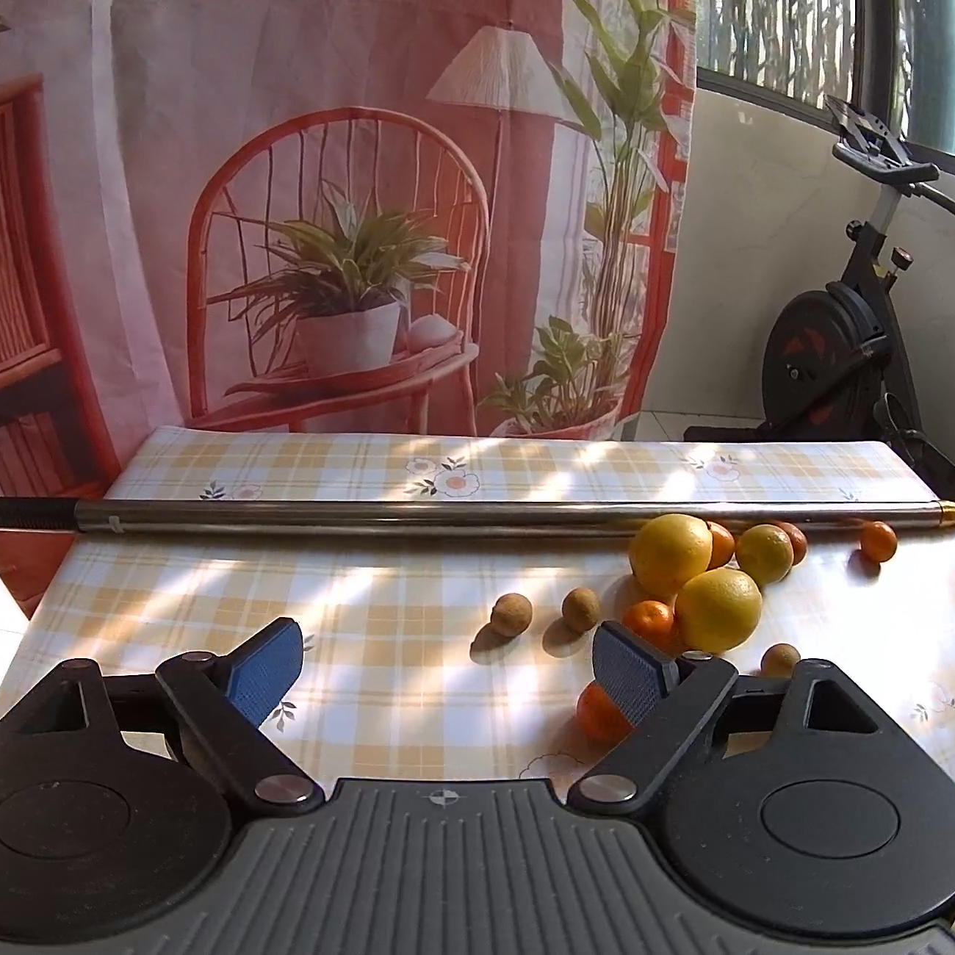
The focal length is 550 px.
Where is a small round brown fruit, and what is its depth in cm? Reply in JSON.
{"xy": [510, 618], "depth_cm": 32.9}
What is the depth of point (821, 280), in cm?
124.7
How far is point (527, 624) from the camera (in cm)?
33.5
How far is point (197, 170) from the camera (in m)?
0.44
